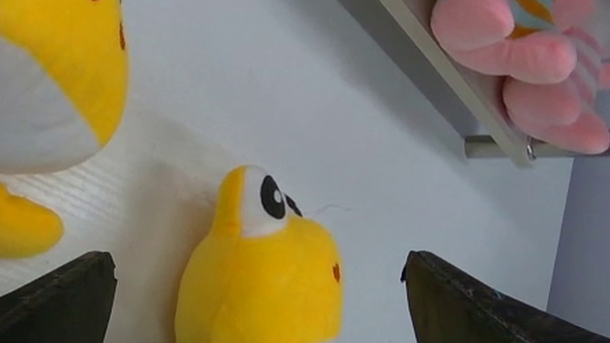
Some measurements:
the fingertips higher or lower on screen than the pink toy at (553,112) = lower
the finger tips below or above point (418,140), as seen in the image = below
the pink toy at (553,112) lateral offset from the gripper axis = 21.7 cm to the right
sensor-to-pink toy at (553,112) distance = 40.6 cm
